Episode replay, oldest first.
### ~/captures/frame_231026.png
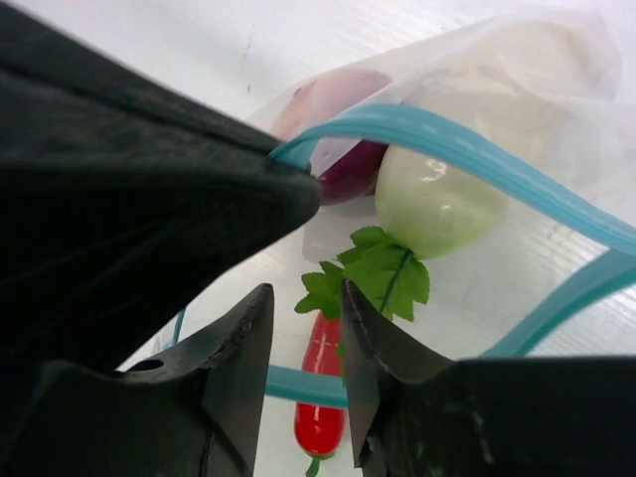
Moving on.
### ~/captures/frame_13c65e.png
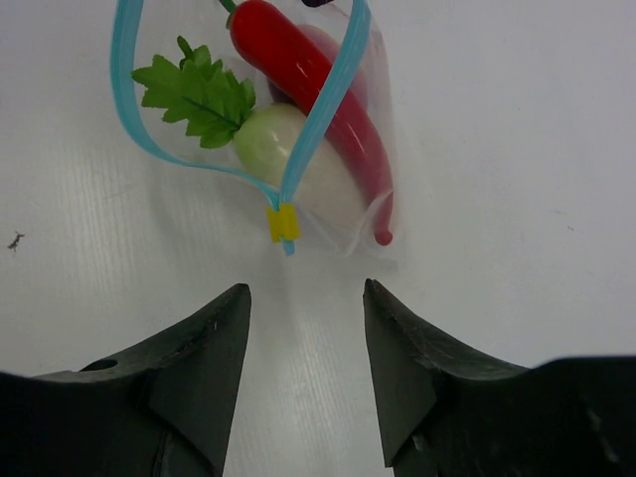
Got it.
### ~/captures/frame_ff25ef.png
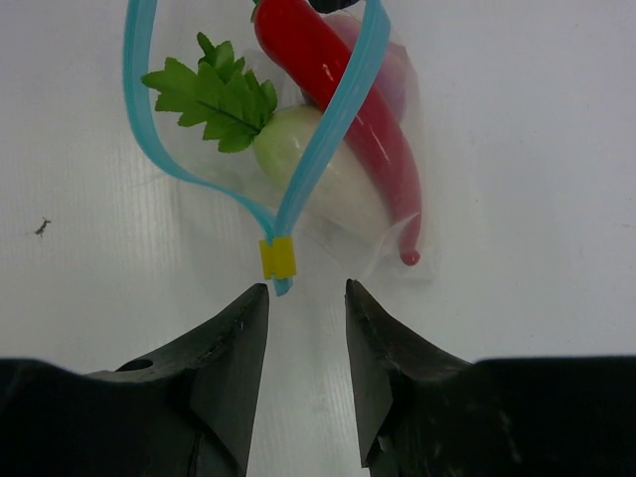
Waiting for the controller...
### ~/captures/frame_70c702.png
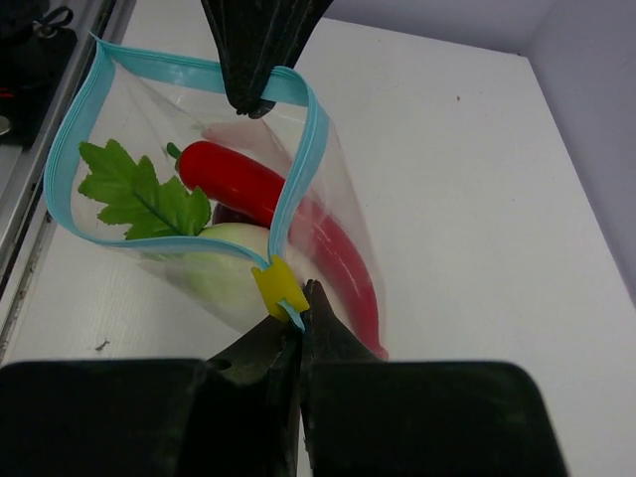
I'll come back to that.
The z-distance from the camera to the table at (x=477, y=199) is 535 millimetres.
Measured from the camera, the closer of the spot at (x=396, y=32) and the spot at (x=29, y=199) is the spot at (x=29, y=199).
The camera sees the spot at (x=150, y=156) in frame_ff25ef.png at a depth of 275 millimetres.
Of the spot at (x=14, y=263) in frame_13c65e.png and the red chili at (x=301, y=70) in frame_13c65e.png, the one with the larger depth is the spot at (x=14, y=263) in frame_13c65e.png.
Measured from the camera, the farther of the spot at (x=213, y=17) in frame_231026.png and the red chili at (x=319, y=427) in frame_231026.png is the spot at (x=213, y=17) in frame_231026.png.
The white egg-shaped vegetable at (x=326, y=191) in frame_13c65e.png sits 229 millimetres from the camera.
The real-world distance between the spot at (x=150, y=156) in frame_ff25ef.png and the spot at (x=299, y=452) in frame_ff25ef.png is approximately 228 millimetres.
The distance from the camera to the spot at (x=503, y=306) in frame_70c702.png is 459 millimetres.
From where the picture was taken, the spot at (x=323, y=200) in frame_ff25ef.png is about 218 millimetres away.
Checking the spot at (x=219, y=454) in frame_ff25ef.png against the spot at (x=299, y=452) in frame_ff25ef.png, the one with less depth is the spot at (x=219, y=454) in frame_ff25ef.png.
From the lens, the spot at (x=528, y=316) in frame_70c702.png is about 459 millimetres away.
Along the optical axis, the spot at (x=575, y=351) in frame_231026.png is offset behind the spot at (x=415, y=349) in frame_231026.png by 119 millimetres.
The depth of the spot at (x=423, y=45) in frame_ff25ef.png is 301 millimetres.
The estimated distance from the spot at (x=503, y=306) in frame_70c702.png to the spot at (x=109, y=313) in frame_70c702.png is 423 millimetres.
